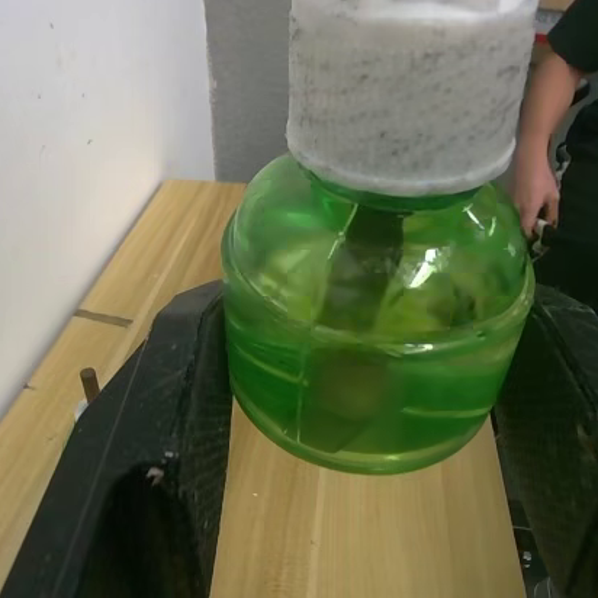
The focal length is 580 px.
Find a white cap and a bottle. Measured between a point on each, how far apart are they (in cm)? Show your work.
White cap: pixel (437, 129), depth ≈ 5.8 cm
Bottle: pixel (392, 376), depth ≈ 6.8 cm
Offset in the image plane ≈ 2.7 cm
Depth offset = 6.8 − 5.8 = 1.0 cm
Straight-line distance = √(offset in the image plane² + depth offset²) = √(2.7² + 1.0²) = 2.9 cm
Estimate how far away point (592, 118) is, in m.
0.909
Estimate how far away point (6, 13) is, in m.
0.316
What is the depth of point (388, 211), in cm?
6.3
